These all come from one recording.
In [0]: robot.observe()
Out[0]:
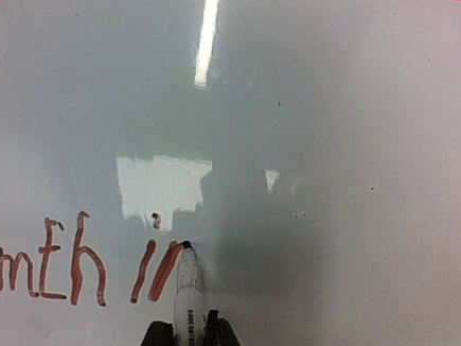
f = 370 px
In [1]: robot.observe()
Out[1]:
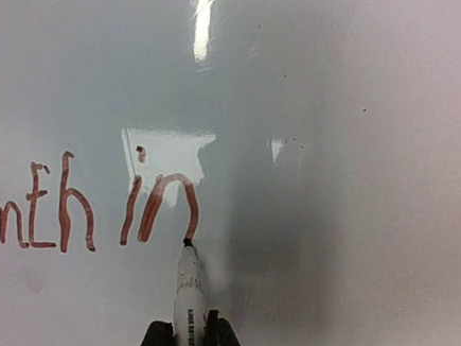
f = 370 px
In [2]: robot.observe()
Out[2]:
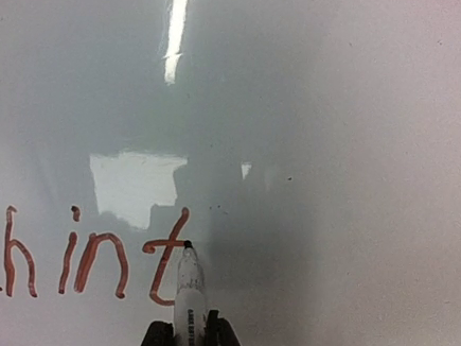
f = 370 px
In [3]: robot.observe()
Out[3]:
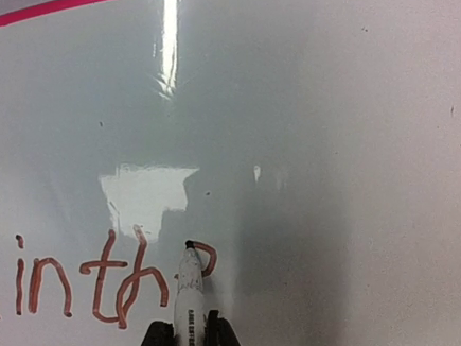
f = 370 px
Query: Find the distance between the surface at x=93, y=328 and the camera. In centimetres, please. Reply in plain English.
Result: Somewhere near 15.3 centimetres.
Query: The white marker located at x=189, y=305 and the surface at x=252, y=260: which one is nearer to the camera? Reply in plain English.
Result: The nearer one is the white marker located at x=189, y=305.
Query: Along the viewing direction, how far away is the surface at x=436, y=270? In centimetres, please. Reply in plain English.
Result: Somewhere near 15.2 centimetres.
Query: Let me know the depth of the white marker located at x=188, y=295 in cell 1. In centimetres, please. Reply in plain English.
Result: 10.6 centimetres.
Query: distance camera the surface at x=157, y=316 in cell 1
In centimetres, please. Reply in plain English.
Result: Depth: 15.6 centimetres.
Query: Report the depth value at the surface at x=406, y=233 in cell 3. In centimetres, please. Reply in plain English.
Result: Depth: 15.0 centimetres.
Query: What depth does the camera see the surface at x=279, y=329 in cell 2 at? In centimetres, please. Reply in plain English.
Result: Around 15.6 centimetres.
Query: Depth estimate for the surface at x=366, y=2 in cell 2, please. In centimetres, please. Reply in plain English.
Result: Close to 14.1 centimetres.
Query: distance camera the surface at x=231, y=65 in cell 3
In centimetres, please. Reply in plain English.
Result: About 14.2 centimetres from the camera.
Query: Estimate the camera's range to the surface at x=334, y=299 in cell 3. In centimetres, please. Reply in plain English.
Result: The surface at x=334, y=299 in cell 3 sits about 15.3 centimetres away.
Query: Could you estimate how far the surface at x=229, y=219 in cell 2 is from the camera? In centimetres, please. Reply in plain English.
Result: That's 15.0 centimetres.
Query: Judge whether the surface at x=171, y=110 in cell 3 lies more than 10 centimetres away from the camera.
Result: Yep
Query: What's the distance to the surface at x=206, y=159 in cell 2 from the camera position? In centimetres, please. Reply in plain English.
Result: Maybe 14.6 centimetres.
